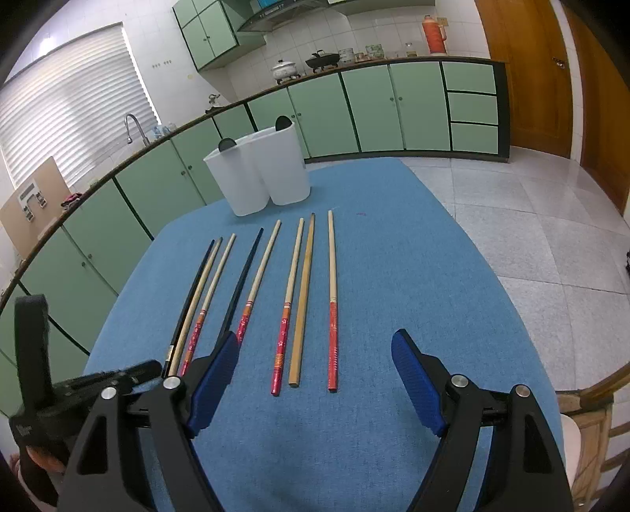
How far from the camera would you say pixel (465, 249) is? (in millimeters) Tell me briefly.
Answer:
In camera coordinates, pixel (465, 249) has a depth of 217 mm.
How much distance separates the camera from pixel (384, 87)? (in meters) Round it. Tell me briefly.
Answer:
The distance between the lens and pixel (384, 87) is 1.30 m.
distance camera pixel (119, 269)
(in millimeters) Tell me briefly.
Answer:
From the viewpoint of this photo, pixel (119, 269) is 1140 mm away.
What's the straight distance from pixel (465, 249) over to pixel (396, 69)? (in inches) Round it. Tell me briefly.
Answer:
The direct distance between pixel (465, 249) and pixel (396, 69) works out to 66 in.
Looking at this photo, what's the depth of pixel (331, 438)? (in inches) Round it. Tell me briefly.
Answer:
The depth of pixel (331, 438) is 5 in.
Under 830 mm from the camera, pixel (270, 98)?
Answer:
No.
